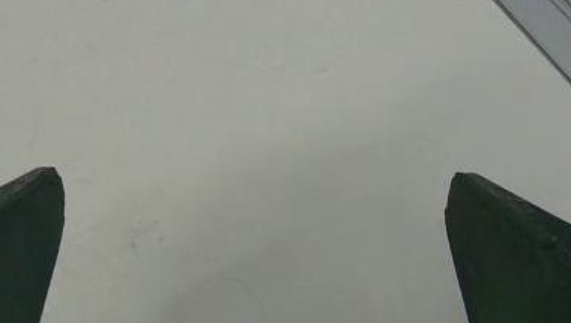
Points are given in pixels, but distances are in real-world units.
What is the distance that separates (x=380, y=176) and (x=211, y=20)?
4.07 inches

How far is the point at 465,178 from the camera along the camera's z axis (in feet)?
0.469

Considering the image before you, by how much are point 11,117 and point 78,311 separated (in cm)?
8.7

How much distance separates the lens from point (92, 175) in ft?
0.823

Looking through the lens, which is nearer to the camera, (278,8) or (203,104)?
(203,104)

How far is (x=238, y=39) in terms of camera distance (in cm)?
28.2

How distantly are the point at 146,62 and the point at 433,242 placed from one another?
0.138 m

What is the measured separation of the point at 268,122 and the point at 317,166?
27 millimetres

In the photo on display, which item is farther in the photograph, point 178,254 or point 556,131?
point 556,131

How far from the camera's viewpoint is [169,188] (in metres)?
0.249

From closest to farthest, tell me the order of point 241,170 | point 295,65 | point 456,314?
point 456,314 < point 241,170 < point 295,65

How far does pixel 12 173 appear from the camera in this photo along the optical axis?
0.822 ft

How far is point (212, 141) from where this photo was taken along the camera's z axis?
0.258m

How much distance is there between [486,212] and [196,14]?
0.194 metres

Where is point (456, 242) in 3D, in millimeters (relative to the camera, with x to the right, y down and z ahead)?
(38, 18, 149)

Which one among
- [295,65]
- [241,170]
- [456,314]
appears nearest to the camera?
[456,314]

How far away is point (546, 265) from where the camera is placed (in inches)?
3.99

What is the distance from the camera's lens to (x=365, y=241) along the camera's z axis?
240 mm

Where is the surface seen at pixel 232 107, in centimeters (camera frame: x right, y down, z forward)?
(-2.2, -2.2, 26.6)

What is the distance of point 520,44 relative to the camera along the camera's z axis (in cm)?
27.8

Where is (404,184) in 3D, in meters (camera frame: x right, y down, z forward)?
(0.045, 0.008, 0.251)

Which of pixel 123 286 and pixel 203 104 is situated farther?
pixel 203 104

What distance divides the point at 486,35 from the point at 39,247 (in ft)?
0.702
